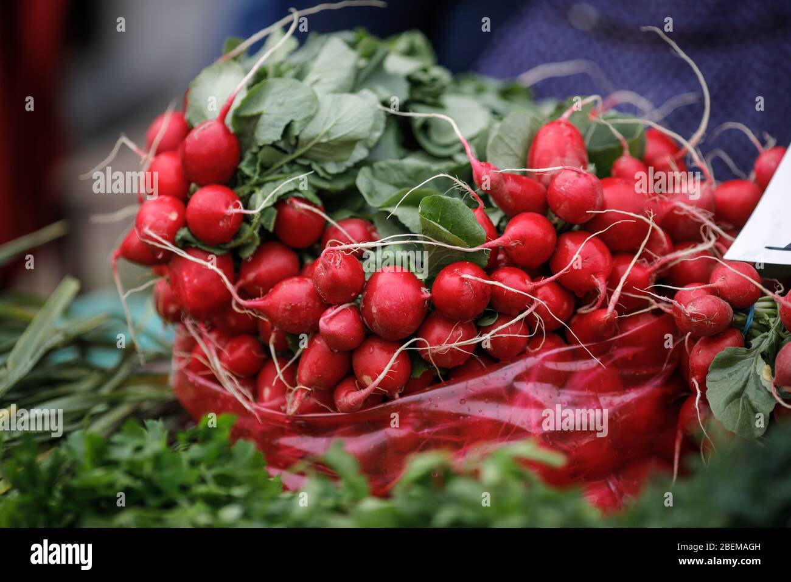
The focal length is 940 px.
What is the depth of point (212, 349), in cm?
49.4
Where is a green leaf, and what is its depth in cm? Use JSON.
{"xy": [743, 386], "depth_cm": 42.7}
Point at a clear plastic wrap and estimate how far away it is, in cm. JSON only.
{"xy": [490, 413], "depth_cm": 45.4}
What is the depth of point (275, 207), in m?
0.486
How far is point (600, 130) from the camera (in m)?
0.514
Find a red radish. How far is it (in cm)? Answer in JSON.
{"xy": [292, 305], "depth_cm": 45.7}
